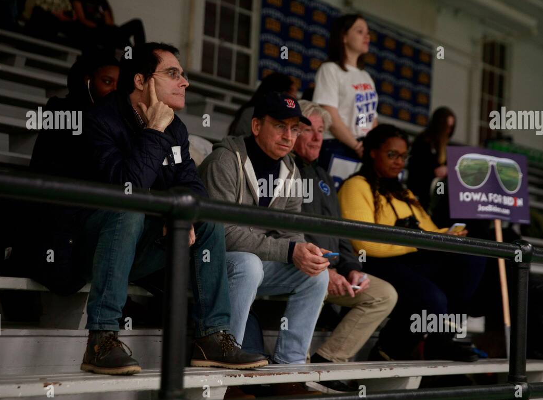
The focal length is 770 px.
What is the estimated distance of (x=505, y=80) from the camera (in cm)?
1199

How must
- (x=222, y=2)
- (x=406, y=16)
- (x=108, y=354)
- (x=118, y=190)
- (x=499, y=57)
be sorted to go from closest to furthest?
(x=118, y=190), (x=108, y=354), (x=222, y=2), (x=406, y=16), (x=499, y=57)

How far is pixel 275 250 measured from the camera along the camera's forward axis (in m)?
2.83

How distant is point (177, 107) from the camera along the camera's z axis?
2.71 m

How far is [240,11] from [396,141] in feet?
17.0

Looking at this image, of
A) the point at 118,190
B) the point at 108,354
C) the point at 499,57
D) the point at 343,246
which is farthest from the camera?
the point at 499,57

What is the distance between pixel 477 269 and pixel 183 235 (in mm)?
2484

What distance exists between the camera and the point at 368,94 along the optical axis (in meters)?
4.40

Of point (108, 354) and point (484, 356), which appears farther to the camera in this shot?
point (484, 356)

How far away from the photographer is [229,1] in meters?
8.37

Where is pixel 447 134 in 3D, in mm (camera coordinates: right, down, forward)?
(1128, -422, 4946)

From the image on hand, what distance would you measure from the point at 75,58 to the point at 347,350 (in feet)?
11.9

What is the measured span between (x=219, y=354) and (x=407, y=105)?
813 cm

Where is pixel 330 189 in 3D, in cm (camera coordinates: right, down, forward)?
(27, -5, 354)

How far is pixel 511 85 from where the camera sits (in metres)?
12.0

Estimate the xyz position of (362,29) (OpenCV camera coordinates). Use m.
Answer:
(0.51, -0.95, 4.32)

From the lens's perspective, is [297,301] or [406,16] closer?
[297,301]

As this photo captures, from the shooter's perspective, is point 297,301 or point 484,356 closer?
point 297,301

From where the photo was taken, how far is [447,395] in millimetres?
1934

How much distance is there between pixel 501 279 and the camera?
12.7ft

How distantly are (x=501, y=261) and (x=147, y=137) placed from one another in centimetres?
214

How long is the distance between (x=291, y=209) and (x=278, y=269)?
0.37m

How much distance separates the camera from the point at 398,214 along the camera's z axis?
3.68m
